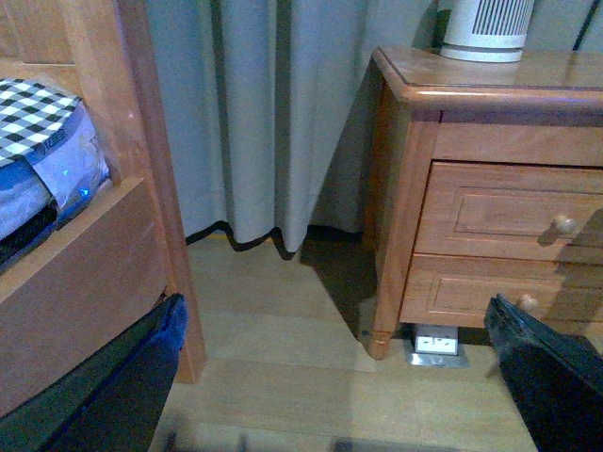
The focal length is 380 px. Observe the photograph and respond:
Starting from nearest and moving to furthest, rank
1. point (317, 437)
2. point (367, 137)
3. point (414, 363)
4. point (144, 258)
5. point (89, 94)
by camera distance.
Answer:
point (89, 94)
point (144, 258)
point (317, 437)
point (414, 363)
point (367, 137)

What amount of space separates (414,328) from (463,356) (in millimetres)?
101

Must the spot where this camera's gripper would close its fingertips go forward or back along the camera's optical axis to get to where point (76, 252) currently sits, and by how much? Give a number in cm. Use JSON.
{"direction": "forward", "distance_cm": 23.4}

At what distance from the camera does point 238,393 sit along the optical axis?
65.2 centimetres

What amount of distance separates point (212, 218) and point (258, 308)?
0.293m

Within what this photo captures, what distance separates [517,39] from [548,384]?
0.679 metres

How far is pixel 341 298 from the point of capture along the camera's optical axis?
84.1 centimetres

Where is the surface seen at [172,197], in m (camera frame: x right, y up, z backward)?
(-0.176, 0.047, -0.517)

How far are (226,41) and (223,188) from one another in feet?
1.160

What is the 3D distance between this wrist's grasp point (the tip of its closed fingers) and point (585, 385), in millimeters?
55

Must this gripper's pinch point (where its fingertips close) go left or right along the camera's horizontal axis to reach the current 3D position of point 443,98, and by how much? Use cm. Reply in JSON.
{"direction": "right", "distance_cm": 15.5}

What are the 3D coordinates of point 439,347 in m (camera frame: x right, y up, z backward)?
(0.262, -0.219, -0.708)

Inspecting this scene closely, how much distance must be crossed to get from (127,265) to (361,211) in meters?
0.654

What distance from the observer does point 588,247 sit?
53.4 cm

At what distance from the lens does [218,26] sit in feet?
2.392

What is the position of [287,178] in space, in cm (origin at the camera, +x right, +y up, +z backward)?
(-3.1, 12.3, -87.6)

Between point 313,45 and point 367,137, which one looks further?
point 367,137

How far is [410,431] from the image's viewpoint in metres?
0.595

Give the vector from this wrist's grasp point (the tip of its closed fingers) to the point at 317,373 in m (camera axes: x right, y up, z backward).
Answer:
(0.022, -0.237, -0.582)

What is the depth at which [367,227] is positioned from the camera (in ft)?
3.096

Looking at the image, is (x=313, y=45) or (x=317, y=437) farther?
(x=313, y=45)

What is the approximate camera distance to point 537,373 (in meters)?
0.082

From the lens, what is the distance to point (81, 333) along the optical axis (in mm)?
344

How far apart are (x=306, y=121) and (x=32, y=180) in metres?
0.566

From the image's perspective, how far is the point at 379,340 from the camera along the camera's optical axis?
686 millimetres

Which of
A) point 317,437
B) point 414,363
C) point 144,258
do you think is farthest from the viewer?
point 414,363
